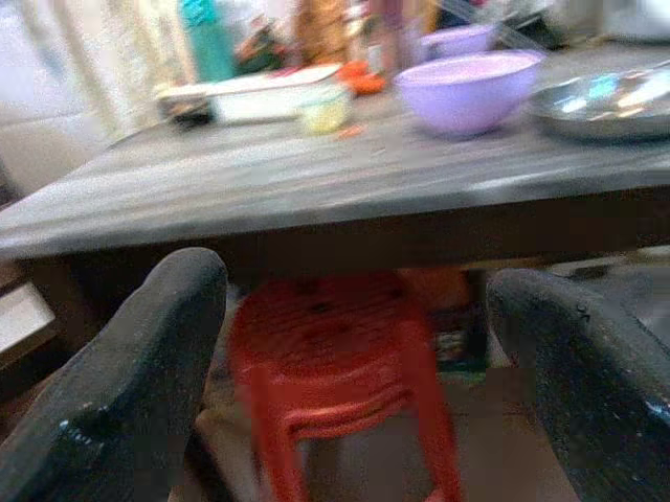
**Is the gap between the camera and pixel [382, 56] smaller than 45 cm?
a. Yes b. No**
b. No

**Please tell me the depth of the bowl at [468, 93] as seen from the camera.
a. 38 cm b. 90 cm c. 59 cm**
a. 38 cm

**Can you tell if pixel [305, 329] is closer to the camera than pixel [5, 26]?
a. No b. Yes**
b. Yes

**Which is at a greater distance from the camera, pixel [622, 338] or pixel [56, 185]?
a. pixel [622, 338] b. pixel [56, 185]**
b. pixel [56, 185]

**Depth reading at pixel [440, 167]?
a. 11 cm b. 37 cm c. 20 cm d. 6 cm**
b. 37 cm

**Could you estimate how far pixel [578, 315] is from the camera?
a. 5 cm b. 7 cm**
b. 7 cm

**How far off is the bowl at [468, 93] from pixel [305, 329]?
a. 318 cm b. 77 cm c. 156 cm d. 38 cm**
d. 38 cm

